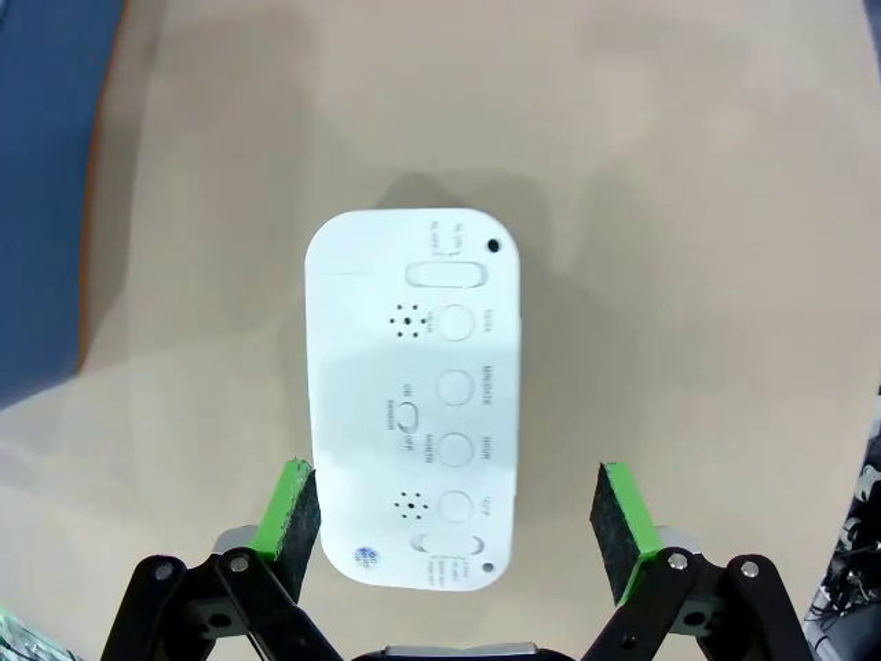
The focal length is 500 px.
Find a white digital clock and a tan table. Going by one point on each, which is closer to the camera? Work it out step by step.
White digital clock: pixel (413, 398), depth ≈ 16.1 cm
Tan table: pixel (716, 207), depth ≈ 18.5 cm
Compare the depths: 16.1 < 18.5
Closer: white digital clock
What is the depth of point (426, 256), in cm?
15.5
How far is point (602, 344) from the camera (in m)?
0.199
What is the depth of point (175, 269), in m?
0.214
